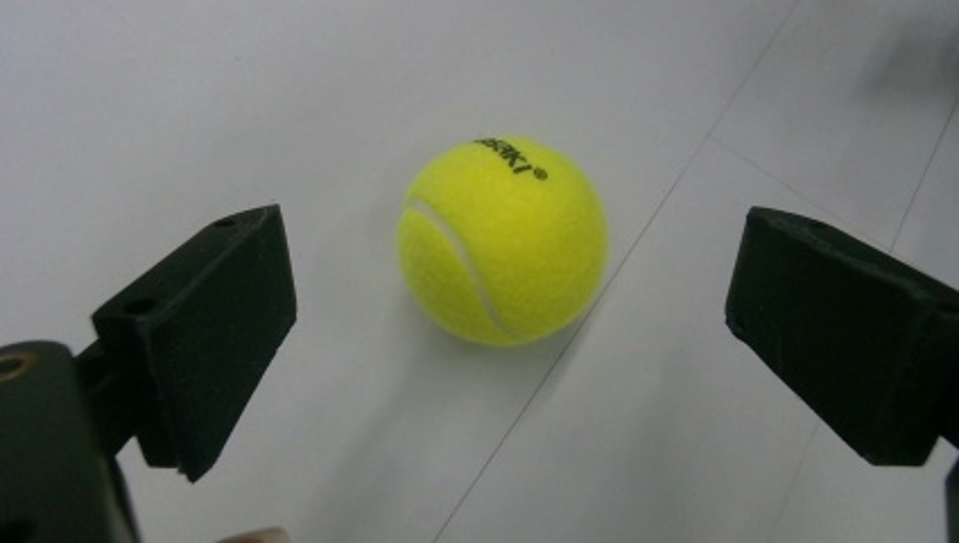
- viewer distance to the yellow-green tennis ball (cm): 13
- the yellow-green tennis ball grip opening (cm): 6
